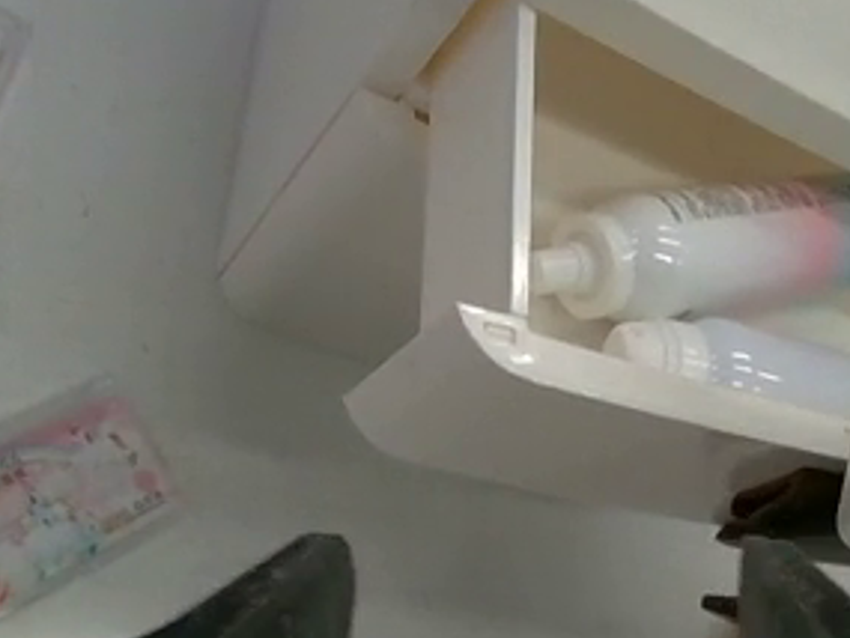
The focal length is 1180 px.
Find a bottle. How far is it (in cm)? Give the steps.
Position in the image: (756, 242)
Edges: (707, 189), (720, 311)
Apparent size = √((720 − 707)² + (311 − 189)²) = 123 px
True size ≈ 4.1 cm
Depth = focal length × true size / apparent size = 1180 × 4.1 / 123 = 39.3 cm
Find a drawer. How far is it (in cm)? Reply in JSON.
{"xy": [442, 392], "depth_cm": 31.1}
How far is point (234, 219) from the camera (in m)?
0.489
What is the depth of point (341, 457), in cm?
50.9
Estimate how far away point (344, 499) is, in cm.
50.3
